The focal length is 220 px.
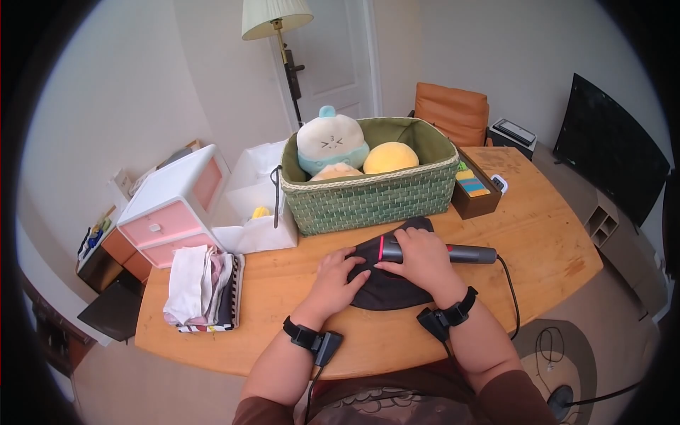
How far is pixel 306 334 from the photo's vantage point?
0.33 metres

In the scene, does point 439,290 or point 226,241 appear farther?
point 226,241

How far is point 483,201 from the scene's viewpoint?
1.570 feet

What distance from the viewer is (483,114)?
121.9 centimetres

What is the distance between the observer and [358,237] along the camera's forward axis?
20.69 inches

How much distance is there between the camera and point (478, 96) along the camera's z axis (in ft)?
3.71

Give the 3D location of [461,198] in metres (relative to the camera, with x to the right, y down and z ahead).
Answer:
(0.293, -0.063, 0.510)

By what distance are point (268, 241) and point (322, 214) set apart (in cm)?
14.7

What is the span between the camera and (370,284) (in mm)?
403

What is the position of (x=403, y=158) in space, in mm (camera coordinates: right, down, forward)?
(145, -169, 542)

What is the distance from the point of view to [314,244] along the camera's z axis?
524mm

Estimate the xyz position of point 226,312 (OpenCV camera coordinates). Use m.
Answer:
(-0.259, 0.190, 0.381)

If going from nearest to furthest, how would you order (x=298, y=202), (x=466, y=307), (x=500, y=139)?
(x=466, y=307) → (x=298, y=202) → (x=500, y=139)

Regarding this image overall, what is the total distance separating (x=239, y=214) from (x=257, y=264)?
0.20 m

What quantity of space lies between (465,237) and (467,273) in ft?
0.31

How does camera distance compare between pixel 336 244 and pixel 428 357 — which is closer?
pixel 428 357

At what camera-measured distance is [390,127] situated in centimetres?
61.7

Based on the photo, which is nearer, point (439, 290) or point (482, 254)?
point (439, 290)

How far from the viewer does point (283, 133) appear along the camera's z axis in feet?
4.73

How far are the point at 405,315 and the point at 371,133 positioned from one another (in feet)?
1.67

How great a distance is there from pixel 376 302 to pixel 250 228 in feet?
1.02

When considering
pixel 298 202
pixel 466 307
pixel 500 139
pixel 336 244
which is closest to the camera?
pixel 466 307

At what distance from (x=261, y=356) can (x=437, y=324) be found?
12.33 inches
